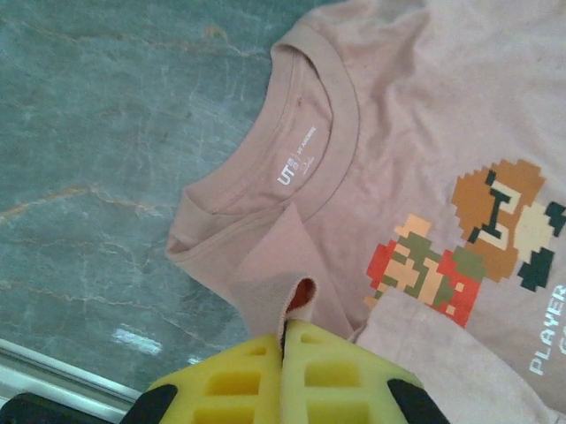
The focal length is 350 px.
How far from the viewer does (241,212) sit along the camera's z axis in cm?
26.7

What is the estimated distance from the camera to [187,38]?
0.27 metres

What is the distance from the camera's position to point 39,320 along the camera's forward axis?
0.24 metres

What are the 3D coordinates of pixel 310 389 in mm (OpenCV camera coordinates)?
(5, 30, 58)

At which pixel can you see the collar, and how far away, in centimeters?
(309, 150), 27.6 centimeters

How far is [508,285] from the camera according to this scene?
0.961ft

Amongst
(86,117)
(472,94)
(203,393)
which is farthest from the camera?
(472,94)

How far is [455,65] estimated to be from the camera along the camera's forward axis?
30.1 cm

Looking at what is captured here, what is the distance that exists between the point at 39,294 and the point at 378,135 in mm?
281

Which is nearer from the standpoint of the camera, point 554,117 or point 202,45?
point 202,45

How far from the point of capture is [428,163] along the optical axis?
289mm

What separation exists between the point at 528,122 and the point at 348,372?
0.34 m

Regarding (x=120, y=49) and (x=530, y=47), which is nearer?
(x=120, y=49)

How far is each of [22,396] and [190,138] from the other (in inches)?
8.48

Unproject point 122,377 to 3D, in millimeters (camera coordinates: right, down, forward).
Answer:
(-113, 119, 249)

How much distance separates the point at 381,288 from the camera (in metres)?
0.28

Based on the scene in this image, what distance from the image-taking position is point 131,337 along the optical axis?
0.25 meters

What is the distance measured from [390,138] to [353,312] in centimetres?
14.4
